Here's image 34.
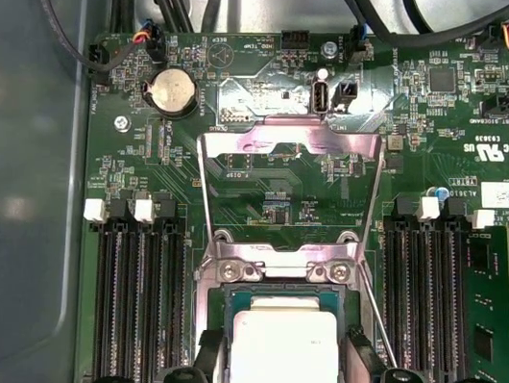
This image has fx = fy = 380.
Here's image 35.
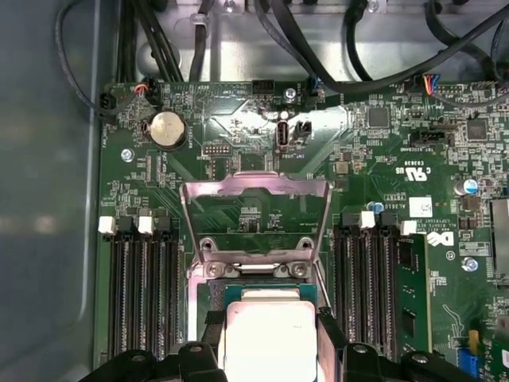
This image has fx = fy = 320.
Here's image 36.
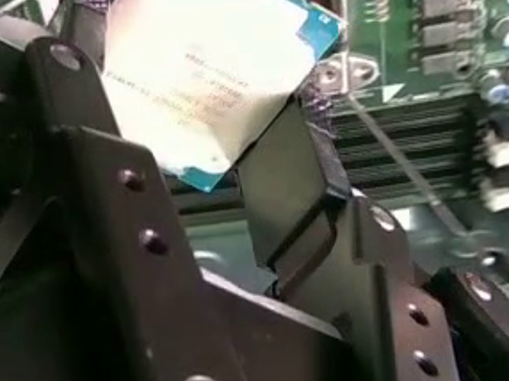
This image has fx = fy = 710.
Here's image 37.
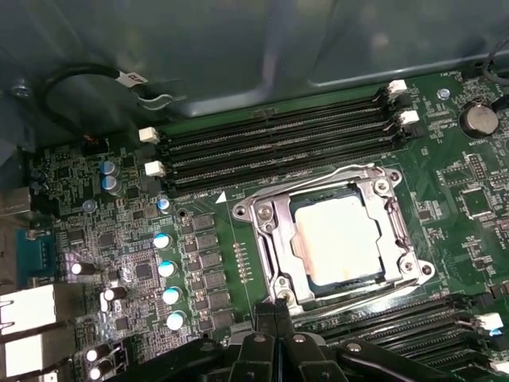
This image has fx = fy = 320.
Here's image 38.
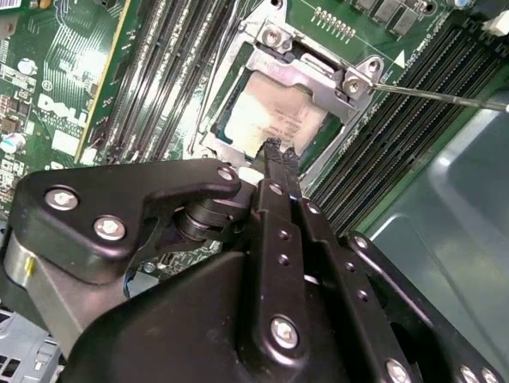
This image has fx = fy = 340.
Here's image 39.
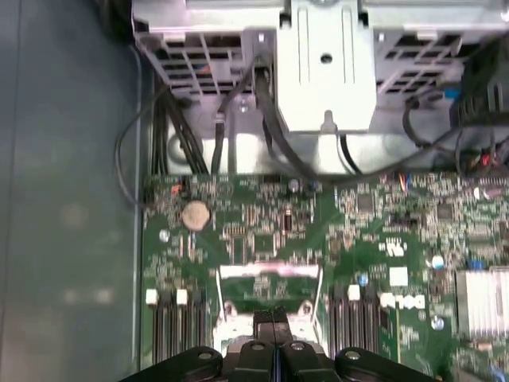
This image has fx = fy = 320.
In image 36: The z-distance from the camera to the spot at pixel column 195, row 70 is 14 centimeters.
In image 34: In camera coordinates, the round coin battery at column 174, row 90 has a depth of 17 centimeters.
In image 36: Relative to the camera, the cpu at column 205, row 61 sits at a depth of 14 centimeters.
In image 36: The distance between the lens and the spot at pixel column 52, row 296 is 7 centimeters.
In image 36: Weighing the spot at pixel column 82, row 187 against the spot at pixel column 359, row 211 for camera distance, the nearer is the spot at pixel column 82, row 187.
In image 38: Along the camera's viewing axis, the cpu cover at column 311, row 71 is 16 centimeters out.
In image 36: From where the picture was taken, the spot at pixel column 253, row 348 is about 8 centimeters away.
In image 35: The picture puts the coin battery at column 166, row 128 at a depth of 18 centimeters.
